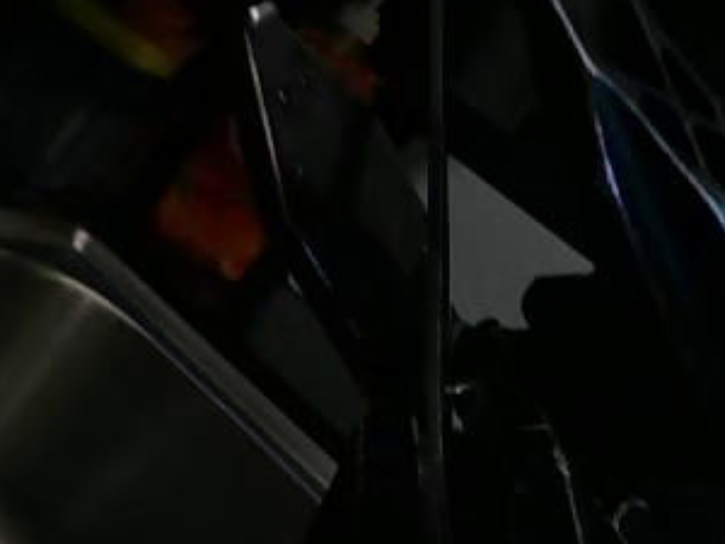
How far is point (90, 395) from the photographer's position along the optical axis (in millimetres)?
626

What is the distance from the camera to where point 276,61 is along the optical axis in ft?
0.410

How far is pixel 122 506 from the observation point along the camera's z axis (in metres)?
0.624

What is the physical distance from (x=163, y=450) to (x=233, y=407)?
0.052m

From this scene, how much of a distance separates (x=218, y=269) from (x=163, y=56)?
0.550 feet

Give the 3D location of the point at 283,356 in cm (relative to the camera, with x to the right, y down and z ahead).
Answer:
(-5.8, 6.2, 71.5)

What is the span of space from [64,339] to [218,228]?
14.7 centimetres

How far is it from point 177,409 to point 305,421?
8.5 cm

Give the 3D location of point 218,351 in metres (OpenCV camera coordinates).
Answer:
(-0.097, 0.054, 0.656)

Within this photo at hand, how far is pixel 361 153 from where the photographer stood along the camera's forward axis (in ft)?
0.443

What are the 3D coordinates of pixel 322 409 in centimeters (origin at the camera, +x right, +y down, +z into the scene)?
(-2.8, 9.6, 68.1)

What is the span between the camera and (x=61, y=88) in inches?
24.62

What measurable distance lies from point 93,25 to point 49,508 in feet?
1.014

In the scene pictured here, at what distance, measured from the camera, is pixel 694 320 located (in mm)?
119

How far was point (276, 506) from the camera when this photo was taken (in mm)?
616

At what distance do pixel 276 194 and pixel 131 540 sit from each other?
548 millimetres

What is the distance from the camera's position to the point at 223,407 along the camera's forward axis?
2.074 feet

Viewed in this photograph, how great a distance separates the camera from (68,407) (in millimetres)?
624
